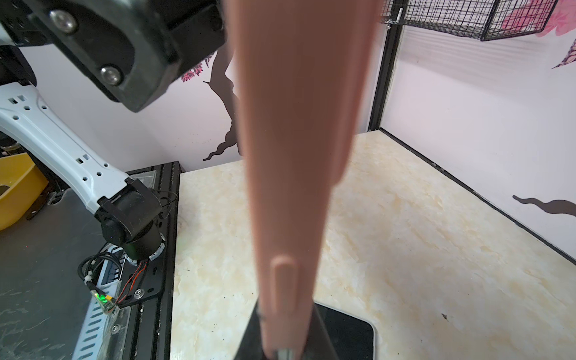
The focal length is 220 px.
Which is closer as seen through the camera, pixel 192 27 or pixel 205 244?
pixel 192 27

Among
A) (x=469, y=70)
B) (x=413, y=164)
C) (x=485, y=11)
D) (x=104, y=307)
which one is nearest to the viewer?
(x=104, y=307)

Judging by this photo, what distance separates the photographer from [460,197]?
1.830 feet

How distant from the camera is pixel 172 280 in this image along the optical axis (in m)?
0.411

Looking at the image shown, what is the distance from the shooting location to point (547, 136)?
1.492 feet

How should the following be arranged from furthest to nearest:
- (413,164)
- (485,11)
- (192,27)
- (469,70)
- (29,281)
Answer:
1. (413,164)
2. (469,70)
3. (485,11)
4. (29,281)
5. (192,27)

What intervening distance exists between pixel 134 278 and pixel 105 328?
0.072 m

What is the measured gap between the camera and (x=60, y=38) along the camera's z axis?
0.267 feet

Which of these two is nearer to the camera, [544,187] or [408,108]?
[544,187]

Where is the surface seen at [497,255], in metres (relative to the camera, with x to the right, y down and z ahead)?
(0.403, 0.134, 0.442)

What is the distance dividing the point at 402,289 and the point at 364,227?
0.132 m

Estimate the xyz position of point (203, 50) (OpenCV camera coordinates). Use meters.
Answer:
(-0.049, -0.071, 0.127)

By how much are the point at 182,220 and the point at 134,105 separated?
469 mm

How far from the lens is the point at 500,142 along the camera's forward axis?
528 millimetres

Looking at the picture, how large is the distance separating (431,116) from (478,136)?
0.447 ft

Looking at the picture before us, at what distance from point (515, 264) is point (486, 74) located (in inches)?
15.41

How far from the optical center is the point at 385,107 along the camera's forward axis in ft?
2.722

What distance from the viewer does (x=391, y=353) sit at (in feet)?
1.079

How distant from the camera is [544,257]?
436mm

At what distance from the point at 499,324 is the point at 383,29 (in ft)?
2.467

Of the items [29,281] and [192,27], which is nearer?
[192,27]

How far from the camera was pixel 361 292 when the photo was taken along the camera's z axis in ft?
1.288

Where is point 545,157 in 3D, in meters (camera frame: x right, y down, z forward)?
(0.527, -0.043, 0.466)
